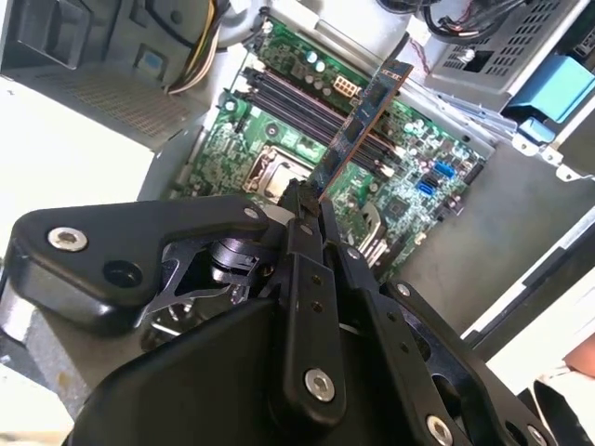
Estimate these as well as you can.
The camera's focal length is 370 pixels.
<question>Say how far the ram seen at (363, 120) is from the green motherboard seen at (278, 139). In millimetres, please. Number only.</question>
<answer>200</answer>
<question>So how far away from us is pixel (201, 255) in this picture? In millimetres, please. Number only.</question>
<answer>105</answer>
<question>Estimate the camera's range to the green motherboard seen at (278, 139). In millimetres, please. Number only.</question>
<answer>347</answer>
